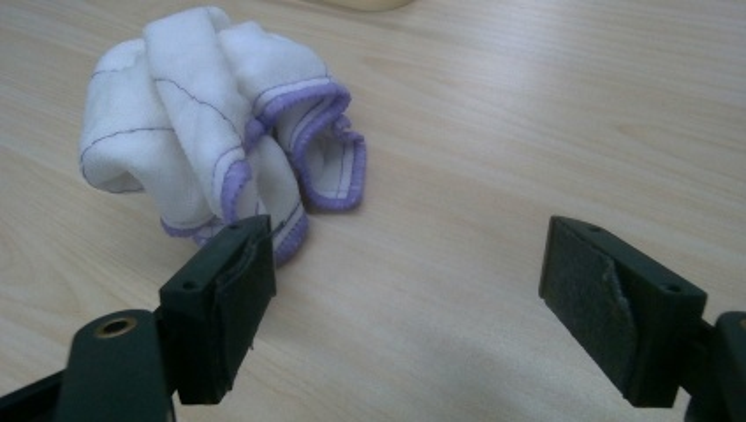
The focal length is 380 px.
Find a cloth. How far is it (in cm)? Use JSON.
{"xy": [219, 139], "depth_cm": 12.3}
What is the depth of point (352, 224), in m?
0.172
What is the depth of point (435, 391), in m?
0.131
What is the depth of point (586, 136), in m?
0.191
